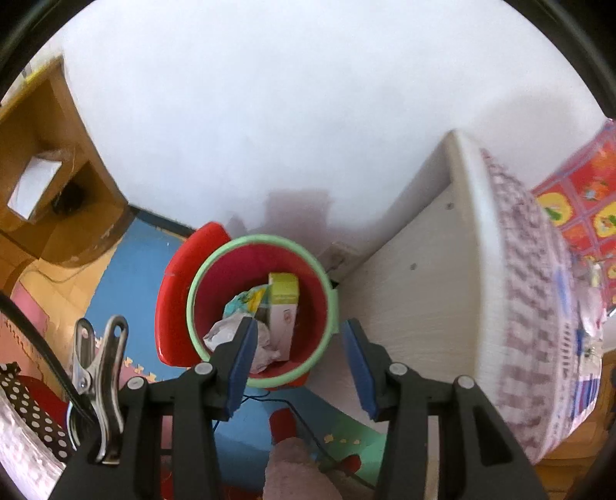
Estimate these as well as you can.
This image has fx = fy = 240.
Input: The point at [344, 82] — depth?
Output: 23.4 centimeters
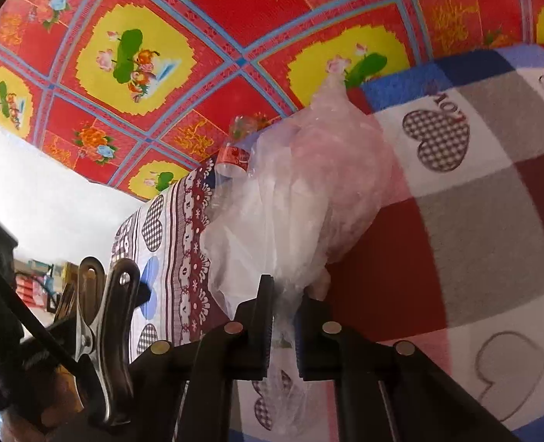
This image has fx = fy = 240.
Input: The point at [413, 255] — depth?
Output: 11.5 centimeters
